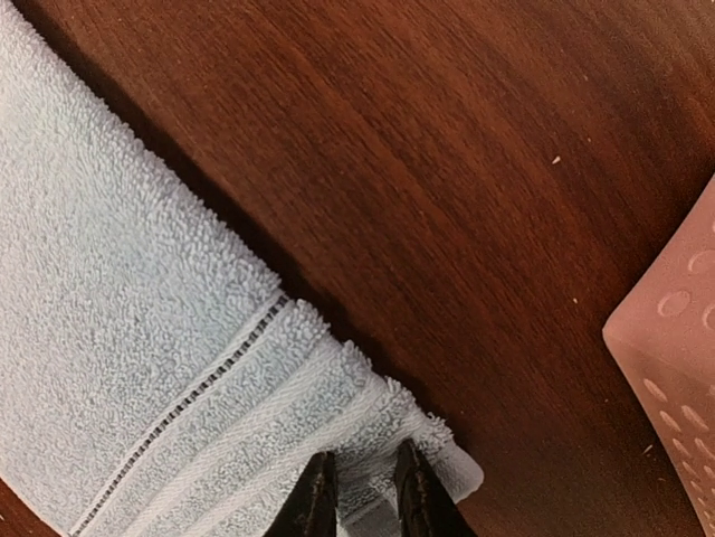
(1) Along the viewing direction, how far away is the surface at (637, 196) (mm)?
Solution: 89 millimeters.
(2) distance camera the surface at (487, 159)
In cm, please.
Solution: 8.7 centimeters.
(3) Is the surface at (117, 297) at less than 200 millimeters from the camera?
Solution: Yes.
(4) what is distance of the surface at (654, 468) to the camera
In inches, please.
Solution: 3.9 inches.
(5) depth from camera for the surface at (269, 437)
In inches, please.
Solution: 3.6 inches.
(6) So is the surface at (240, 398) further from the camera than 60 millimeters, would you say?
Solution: Yes.
